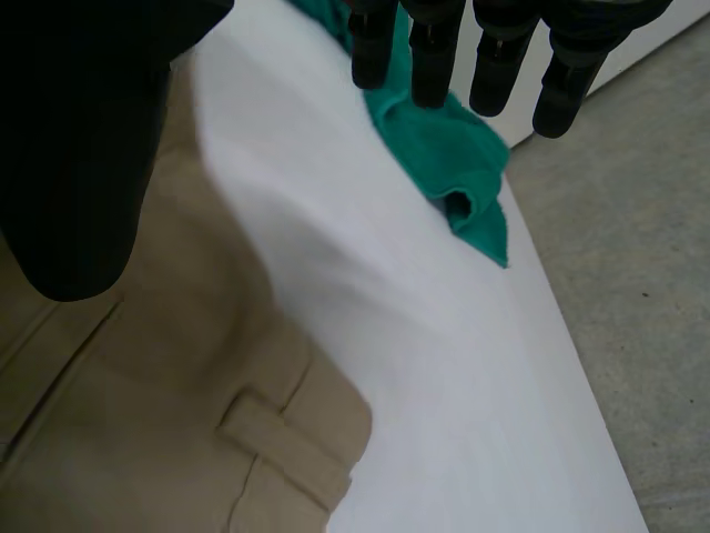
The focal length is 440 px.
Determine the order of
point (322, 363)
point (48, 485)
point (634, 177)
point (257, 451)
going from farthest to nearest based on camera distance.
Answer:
1. point (634, 177)
2. point (322, 363)
3. point (257, 451)
4. point (48, 485)

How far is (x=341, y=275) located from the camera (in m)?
0.25

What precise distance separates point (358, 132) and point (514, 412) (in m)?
0.25

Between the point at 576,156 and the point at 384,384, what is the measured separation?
62.0 cm

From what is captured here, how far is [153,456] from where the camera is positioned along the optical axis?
127mm

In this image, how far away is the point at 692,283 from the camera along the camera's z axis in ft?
1.63

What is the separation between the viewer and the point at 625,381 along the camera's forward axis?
50.2 cm

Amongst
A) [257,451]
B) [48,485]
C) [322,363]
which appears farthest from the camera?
[322,363]

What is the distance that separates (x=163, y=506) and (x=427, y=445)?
14.7 centimetres

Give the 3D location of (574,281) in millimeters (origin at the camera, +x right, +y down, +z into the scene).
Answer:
(308, 26, 602)

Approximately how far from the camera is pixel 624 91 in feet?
2.22

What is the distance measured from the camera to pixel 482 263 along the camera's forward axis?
1.394 ft

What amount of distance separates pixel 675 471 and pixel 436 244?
34.6cm

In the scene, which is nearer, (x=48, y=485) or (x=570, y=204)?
(x=48, y=485)

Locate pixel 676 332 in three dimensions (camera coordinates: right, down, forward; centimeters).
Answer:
(36.6, 7.8, 48.7)

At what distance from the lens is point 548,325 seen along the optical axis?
0.51 meters

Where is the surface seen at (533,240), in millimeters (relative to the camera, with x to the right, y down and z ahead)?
(283, -35, 678)

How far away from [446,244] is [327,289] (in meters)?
0.17

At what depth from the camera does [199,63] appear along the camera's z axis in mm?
254

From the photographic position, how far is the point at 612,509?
14.83 inches

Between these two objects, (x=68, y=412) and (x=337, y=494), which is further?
(x=337, y=494)

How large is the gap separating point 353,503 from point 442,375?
0.12 metres

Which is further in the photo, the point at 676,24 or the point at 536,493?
the point at 676,24
